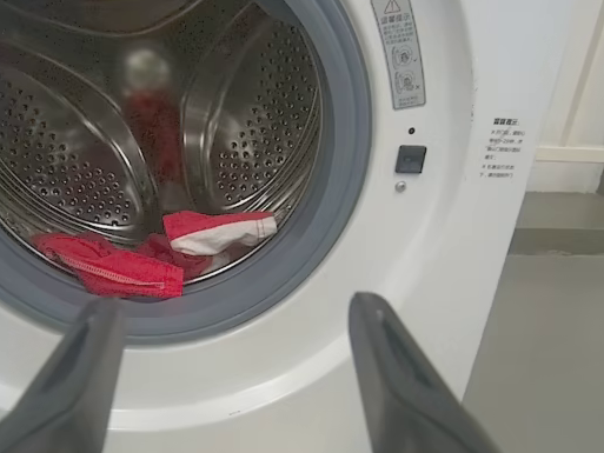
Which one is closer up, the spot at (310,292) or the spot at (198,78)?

The spot at (310,292).

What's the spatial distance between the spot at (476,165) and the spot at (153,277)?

Looks like 0.291 m.

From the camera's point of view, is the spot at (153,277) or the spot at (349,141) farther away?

The spot at (153,277) is farther.

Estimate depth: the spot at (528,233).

It's about 1.504 m away.

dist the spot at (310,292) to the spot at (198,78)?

About 0.381 m, straight-line.

